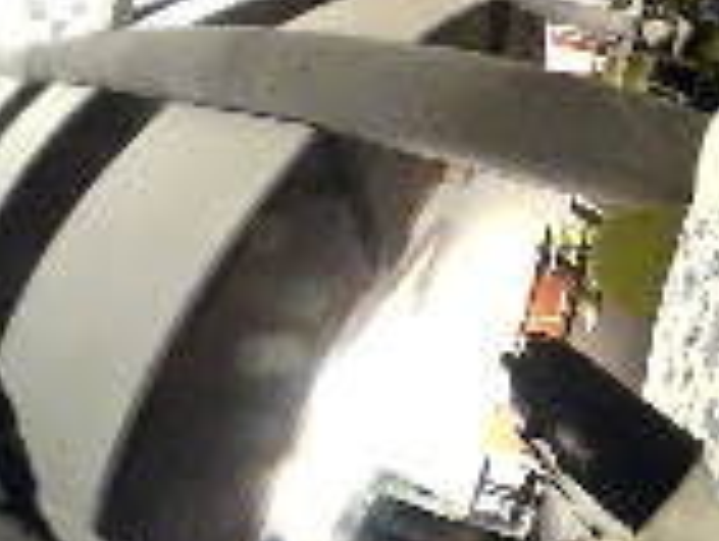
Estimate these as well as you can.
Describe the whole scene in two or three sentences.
A wide grey band runs across the upper part of the view, over broad pale and dark stripes on the left. The middle is washed out by bright white light. On the right are a black blocky object, a small orange-red item, a patch of olive green and a speckled pale surface.
Measure how far the pale sloping beam at pixel column 323, row 94 and pixel column 283, row 334 are from each other.
1.51 m.
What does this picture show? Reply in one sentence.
It is a blurry, tilted close-up of a grey curved band crossing pale and dark stripes, with a very bright white area and some small colourful items on the right.
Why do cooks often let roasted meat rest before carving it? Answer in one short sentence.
Resting helps the meat keep more of its juices when it is cut.
quick q: the pale sloping beam at pixel column 323, row 94 under 4 m from the cam?
Yes.
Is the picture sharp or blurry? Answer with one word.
Blurry
